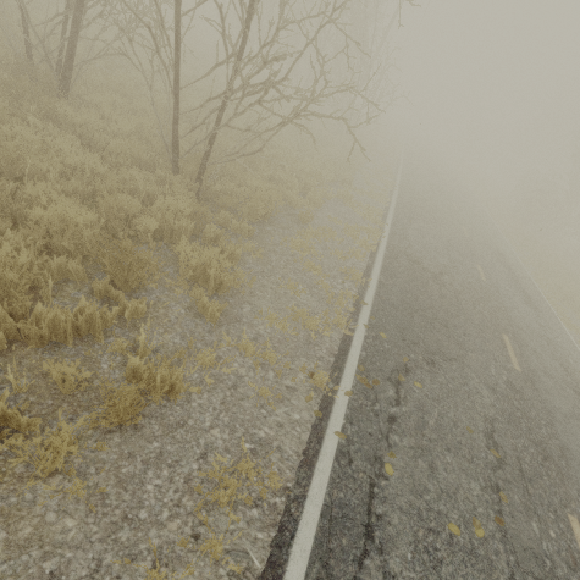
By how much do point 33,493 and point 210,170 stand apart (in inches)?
294

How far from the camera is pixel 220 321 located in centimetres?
559

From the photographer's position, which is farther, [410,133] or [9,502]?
[410,133]

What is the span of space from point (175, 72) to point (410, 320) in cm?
633

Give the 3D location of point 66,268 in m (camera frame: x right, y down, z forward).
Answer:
(-2.73, -0.26, 5.15)

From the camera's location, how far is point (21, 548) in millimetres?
2806

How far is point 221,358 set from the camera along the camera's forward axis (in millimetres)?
5032

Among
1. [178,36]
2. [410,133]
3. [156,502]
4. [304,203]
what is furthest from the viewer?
[410,133]

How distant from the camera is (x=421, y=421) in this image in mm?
5310

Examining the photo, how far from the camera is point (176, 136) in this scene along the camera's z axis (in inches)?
316

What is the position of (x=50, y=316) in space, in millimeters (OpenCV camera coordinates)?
(-2340, 278, 4114)

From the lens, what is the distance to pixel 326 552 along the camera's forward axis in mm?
3387

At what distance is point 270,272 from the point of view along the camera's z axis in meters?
7.26

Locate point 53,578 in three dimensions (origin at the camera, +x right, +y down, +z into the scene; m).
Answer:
(-1.60, 1.97, 2.74)

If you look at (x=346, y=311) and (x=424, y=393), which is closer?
(x=424, y=393)

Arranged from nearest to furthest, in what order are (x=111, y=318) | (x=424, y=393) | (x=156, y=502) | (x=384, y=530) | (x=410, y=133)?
1. (x=156, y=502)
2. (x=384, y=530)
3. (x=111, y=318)
4. (x=424, y=393)
5. (x=410, y=133)

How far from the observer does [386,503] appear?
401 cm

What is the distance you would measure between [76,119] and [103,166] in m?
1.41

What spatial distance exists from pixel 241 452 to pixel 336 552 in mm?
1320

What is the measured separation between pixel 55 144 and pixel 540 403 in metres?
10.2

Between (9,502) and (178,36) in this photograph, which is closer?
(9,502)
